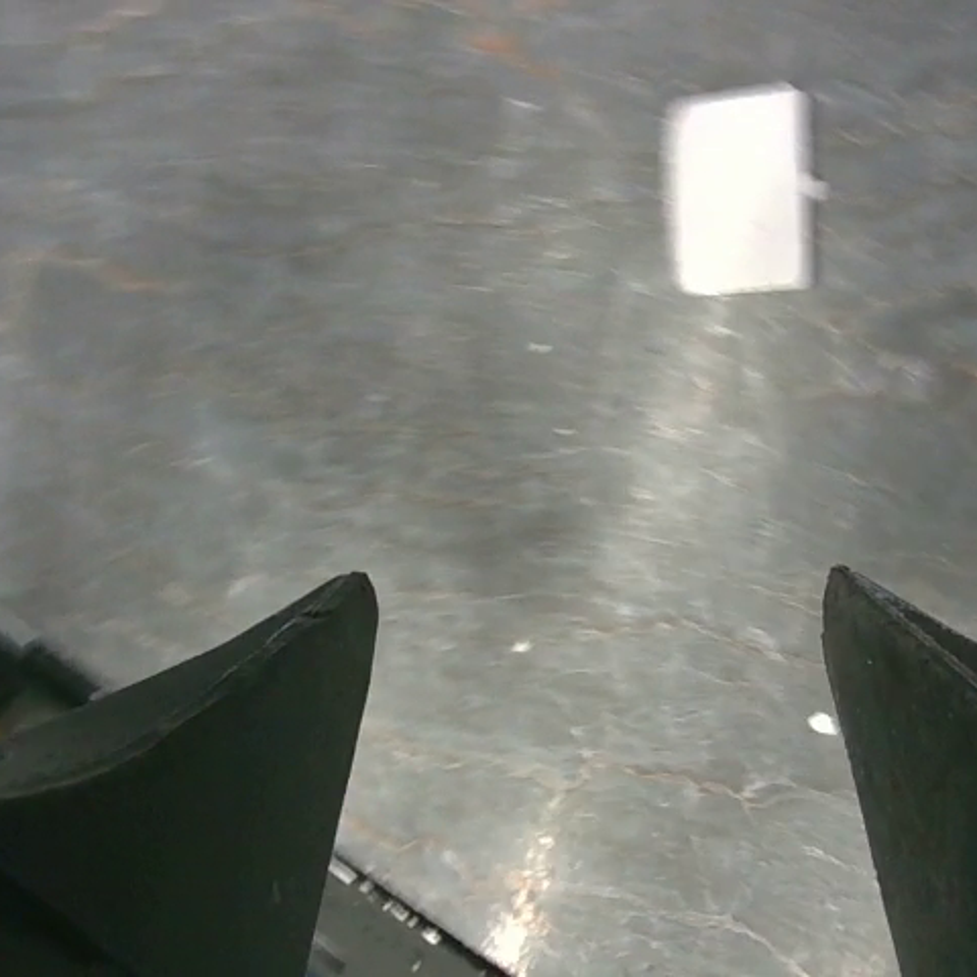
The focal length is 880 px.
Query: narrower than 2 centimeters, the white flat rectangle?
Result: No.
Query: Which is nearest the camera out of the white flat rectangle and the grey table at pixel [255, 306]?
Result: The white flat rectangle.
